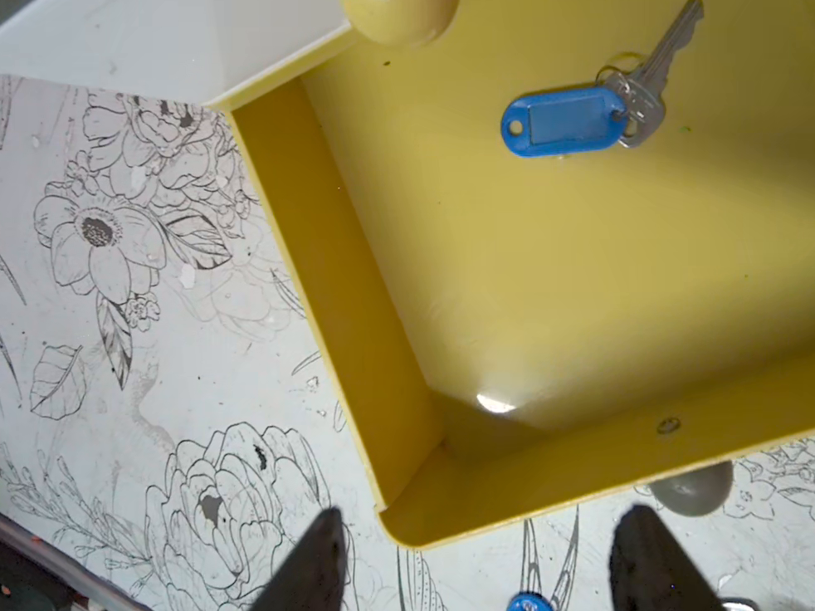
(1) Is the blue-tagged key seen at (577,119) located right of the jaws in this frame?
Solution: Yes.
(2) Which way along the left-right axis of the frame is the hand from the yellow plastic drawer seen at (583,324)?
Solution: left
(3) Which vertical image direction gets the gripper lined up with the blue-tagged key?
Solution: up
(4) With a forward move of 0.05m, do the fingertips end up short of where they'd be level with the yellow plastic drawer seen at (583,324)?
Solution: Yes.
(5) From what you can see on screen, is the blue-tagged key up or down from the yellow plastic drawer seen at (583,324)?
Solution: up
